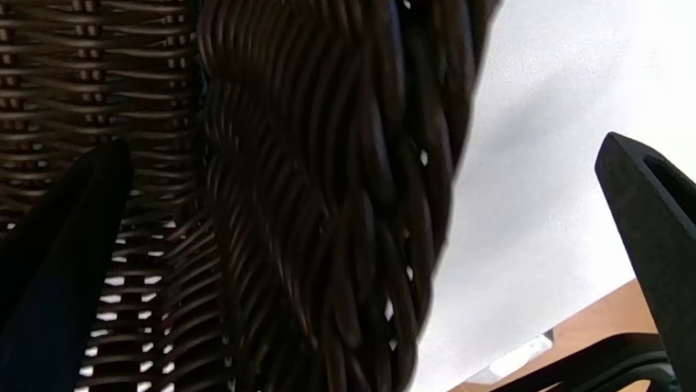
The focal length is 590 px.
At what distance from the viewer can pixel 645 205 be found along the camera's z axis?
11.1 cm

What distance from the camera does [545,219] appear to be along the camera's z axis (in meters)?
0.21

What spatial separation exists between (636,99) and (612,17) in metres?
0.03

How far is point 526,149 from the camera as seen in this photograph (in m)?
0.20

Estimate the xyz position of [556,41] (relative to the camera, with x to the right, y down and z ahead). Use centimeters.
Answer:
(6.4, -4.8, 18.5)

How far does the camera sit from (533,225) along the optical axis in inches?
8.41

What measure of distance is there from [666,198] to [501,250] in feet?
0.37

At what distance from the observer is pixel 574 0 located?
0.589 feet

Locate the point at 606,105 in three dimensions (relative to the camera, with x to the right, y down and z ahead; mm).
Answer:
(84, -30, 197)

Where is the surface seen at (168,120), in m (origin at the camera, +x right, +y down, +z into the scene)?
(-0.049, -0.021, 0.157)

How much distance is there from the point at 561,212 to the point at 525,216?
0.042ft

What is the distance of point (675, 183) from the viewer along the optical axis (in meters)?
0.11

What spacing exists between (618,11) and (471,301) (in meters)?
0.11

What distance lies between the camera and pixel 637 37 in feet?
0.62

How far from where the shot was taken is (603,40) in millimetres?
187

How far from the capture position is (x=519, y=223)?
21.2 centimetres
